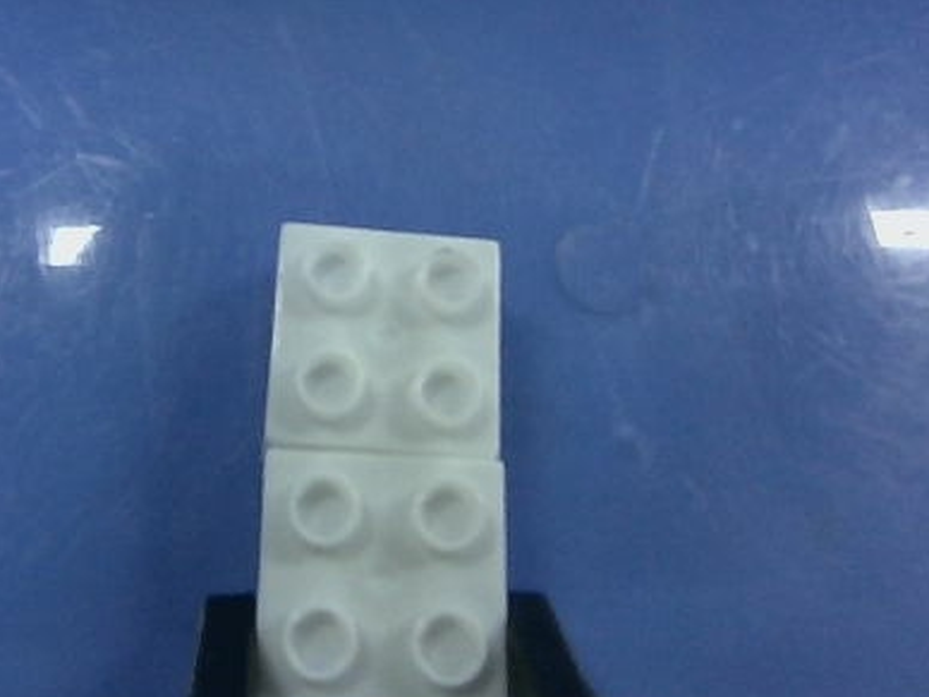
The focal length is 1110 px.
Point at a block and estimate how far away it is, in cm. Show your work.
Position in the image: (386, 336)
Opposite edges: (273, 334), (495, 347)
Size in the image = √((495 − 273)² + (347 − 334)²) = 222 px
True size ≈ 3.1 cm
Distance from the camera = focal length × true size ÷ size in the image = 1110 × 3.1 ÷ 222 = 15.5 cm
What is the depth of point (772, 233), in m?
0.185
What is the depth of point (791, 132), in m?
0.192
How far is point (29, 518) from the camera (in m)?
0.161
